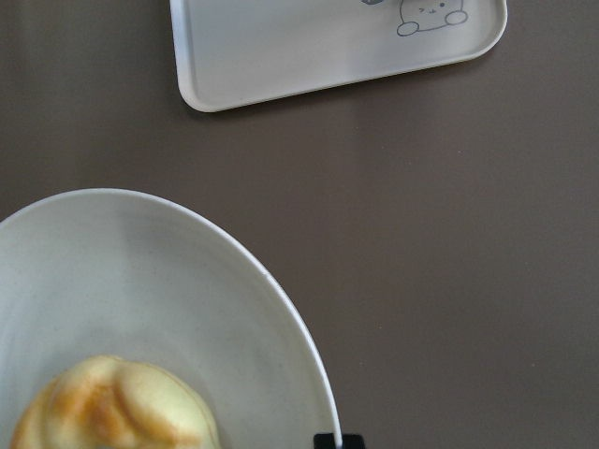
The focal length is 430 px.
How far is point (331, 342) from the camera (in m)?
0.403
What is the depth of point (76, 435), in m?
0.176
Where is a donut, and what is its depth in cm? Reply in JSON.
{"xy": [115, 402], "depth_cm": 18.1}
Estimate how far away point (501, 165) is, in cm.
36.5
